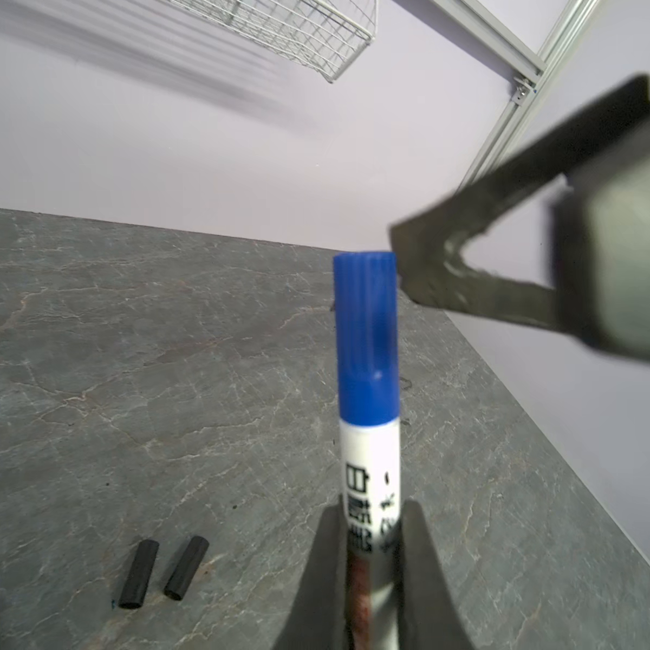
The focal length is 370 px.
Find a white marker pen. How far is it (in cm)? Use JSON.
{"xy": [365, 272], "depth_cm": 7.2}
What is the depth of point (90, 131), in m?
0.402
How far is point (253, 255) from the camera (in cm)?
55.5
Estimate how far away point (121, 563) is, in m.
0.242
